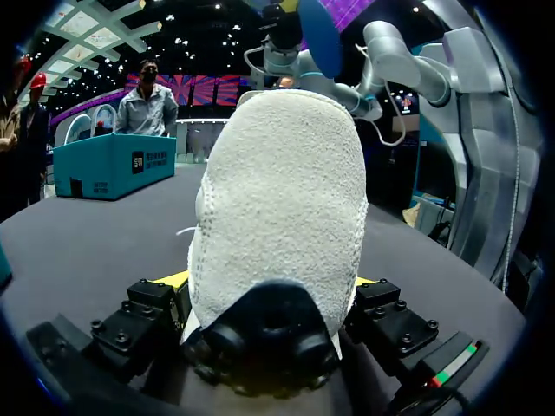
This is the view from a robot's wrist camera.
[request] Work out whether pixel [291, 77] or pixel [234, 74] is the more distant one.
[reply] pixel [234, 74]
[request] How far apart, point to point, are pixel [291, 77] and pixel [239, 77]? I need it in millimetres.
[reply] 5742
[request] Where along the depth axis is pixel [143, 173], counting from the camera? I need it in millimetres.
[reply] 397
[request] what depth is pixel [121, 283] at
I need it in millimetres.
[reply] 106
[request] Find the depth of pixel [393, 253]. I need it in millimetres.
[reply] 200
